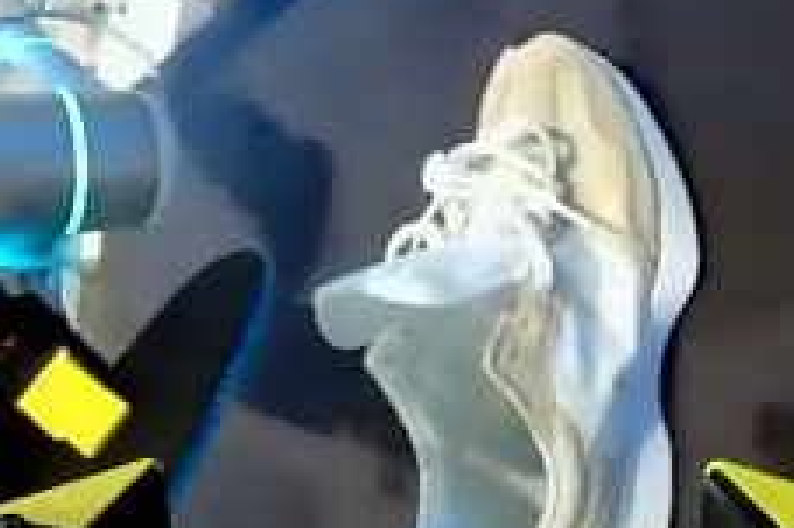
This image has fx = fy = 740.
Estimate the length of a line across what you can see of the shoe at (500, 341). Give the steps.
Physical size ≈ 15.6 cm
Edge pixels: (376, 382), (698, 277)
Size in pixels = √((698 − 376)² + (382 − 277)²) = 339 px
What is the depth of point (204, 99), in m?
0.84
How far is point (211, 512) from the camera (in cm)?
66.6
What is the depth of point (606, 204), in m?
0.32
